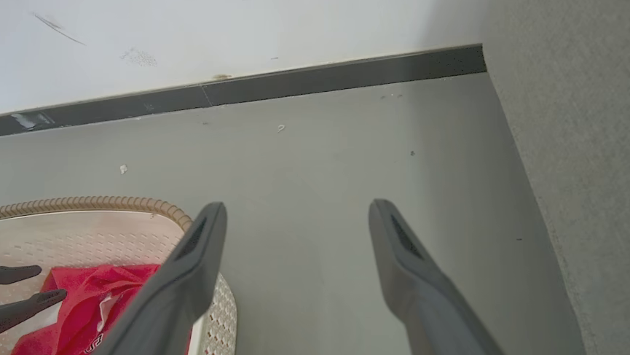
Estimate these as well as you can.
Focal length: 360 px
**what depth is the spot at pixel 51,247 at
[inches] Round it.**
13 inches

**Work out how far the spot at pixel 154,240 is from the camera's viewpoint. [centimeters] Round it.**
32 centimeters

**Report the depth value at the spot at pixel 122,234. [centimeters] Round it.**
32 centimeters

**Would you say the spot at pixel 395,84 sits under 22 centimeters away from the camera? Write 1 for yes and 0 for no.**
0

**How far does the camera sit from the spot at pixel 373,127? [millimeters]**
488 millimeters

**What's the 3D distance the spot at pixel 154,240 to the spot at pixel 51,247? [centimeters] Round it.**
12 centimeters

